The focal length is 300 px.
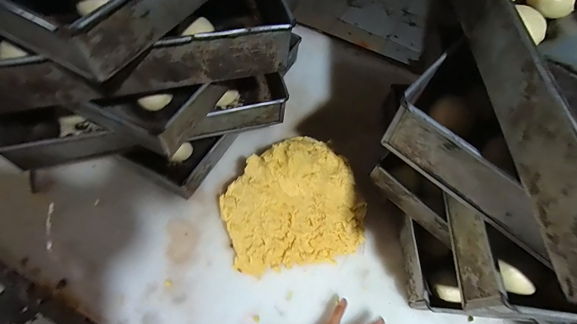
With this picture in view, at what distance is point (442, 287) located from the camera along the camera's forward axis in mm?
431

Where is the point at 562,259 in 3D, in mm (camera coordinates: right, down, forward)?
(176, 63, 192)

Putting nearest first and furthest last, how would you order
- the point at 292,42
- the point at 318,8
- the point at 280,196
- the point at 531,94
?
the point at 531,94 → the point at 280,196 → the point at 292,42 → the point at 318,8

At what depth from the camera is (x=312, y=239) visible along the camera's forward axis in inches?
18.17

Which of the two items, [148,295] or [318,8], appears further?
[318,8]

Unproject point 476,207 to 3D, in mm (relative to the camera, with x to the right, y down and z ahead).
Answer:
(181, 43, 288)

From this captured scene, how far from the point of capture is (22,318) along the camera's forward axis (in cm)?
113.2

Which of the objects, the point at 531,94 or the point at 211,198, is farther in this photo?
the point at 211,198

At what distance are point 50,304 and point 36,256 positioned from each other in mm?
70

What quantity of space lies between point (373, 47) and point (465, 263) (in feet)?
7.078

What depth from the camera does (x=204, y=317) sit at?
41.4 centimetres

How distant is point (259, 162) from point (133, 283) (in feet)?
0.814

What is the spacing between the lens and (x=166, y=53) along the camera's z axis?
0.334 meters

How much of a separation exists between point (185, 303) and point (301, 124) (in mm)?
362

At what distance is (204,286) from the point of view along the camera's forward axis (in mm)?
432

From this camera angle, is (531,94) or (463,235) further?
(463,235)

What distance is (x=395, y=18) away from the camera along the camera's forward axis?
84.26 inches

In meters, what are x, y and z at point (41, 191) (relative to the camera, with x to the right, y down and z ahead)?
(-0.387, 0.046, 0.472)

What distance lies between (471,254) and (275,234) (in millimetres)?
244

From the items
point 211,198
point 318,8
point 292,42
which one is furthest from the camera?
point 318,8

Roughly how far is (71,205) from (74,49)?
328 mm

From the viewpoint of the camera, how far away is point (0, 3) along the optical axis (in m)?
0.240

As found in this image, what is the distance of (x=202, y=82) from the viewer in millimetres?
372
